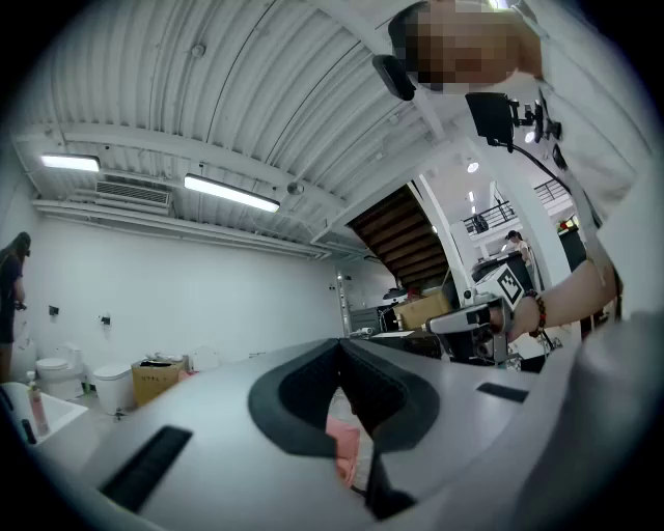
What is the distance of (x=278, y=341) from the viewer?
8.527ft

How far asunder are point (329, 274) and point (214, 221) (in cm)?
283.4

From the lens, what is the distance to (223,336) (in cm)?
203.2

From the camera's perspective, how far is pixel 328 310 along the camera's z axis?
3.617m

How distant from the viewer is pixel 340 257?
175.80 inches

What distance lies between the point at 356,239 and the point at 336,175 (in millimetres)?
1620

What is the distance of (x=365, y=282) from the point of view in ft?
15.858

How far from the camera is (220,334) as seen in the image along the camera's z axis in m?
2.011

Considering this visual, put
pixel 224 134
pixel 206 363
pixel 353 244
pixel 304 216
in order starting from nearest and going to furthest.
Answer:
pixel 224 134 < pixel 206 363 < pixel 304 216 < pixel 353 244

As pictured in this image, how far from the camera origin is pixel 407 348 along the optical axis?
1.055 metres

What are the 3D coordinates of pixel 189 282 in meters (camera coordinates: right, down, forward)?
(-2.268, 0.297, 1.930)

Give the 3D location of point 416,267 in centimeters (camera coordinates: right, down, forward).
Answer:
(180.2, 7.4, 321.4)

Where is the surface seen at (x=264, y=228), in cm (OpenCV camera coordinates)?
(-130.7, -65.3, 273.7)

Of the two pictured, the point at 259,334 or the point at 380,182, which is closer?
the point at 380,182

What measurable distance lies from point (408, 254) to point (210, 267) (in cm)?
376.7

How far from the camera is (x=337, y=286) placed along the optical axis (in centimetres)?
410.0

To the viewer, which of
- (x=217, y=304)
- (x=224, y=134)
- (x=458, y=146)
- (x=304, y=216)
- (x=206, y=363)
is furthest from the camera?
(x=304, y=216)

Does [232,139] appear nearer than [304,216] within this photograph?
Yes

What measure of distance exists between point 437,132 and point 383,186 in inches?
37.79

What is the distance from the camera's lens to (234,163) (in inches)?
54.22

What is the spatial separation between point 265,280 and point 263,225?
1.048 metres

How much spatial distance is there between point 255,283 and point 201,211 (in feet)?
5.144

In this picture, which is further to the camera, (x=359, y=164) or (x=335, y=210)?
(x=335, y=210)
